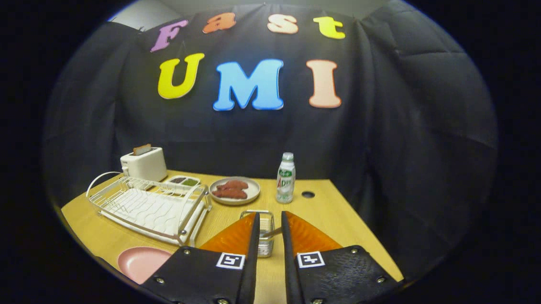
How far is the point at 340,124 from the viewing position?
2.393 ft

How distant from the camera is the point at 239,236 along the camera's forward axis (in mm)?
94

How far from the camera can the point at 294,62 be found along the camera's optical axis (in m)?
0.670

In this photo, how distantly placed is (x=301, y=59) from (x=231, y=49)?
0.381m

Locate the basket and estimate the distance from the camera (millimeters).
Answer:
(266, 249), 266 millimeters

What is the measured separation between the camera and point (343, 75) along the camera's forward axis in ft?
2.208

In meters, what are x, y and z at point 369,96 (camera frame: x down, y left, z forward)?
(-0.345, -0.530, 0.675)

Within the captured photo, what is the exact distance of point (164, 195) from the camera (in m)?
0.493

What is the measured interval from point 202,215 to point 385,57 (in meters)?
1.150

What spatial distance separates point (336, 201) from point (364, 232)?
215mm

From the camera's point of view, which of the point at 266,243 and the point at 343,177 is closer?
the point at 266,243

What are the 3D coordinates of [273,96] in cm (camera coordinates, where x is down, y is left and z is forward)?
(-30.6, -1.6, 70.9)

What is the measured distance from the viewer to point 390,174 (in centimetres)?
58.0

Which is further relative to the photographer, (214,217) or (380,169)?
(380,169)

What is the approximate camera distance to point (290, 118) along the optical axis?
2.399 ft

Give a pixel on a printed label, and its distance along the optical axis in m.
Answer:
(286, 174), 0.513 m

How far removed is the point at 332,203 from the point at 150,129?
104.4 cm

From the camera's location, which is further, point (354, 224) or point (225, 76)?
point (225, 76)

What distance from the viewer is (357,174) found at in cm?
79.3
